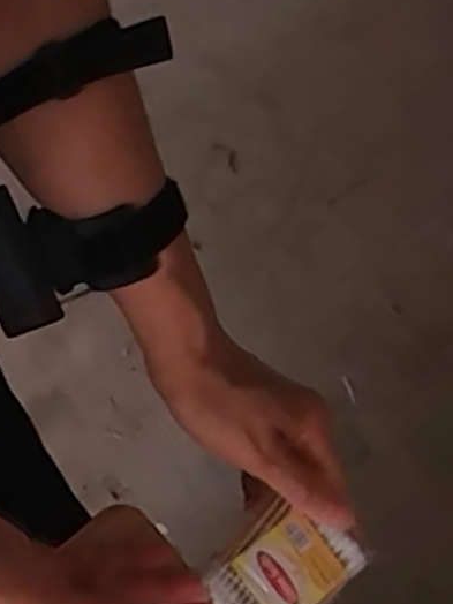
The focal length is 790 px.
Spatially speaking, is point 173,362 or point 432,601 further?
point 432,601

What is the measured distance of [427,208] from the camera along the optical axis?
106.7 centimetres

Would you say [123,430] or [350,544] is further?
[123,430]

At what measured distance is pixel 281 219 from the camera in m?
1.038

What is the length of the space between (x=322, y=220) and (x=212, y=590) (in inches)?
27.76

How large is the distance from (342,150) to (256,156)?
0.118 metres

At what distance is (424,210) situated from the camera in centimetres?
106.6

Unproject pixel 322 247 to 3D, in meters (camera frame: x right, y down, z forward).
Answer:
(0.122, -0.071, 1.026)

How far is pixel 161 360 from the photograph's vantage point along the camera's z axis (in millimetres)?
385

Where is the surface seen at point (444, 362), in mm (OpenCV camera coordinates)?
(256, 70, 965)

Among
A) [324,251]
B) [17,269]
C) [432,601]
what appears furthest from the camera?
[324,251]

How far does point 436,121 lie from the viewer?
3.614ft

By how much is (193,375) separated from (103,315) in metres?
0.606

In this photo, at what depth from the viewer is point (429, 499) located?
3.042ft

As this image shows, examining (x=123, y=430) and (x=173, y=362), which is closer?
(x=173, y=362)

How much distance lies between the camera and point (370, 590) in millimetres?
900

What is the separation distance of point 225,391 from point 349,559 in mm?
104

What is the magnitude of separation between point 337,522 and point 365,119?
31.05 inches

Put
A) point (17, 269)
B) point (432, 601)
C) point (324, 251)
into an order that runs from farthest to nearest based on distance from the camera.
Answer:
point (324, 251), point (432, 601), point (17, 269)

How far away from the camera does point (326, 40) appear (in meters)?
1.107

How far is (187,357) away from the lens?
1.242ft

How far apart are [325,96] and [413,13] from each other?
0.192 m

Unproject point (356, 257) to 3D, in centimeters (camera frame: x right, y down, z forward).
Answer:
(16.6, -5.8, 102.5)
